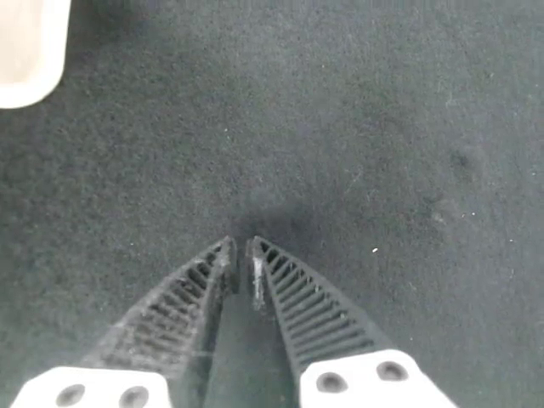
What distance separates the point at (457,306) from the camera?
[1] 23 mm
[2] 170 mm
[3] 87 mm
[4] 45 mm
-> [2]
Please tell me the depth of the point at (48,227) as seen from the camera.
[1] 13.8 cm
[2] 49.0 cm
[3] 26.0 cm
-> [1]
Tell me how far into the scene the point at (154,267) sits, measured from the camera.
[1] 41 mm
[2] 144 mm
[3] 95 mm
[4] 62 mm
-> [2]
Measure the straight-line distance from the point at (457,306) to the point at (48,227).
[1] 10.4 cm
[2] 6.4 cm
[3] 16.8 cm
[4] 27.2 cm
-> [3]
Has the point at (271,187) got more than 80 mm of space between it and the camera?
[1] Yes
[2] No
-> [1]
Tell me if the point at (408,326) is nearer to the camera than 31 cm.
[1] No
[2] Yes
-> [2]
